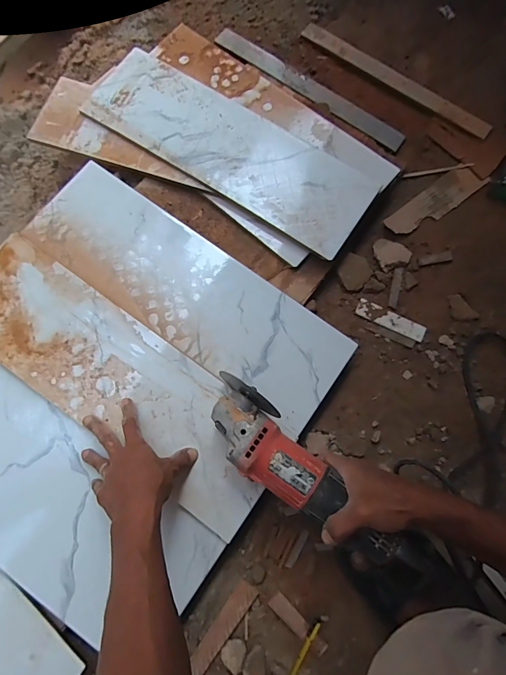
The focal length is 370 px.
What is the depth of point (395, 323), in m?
0.580
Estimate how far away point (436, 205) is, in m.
0.642
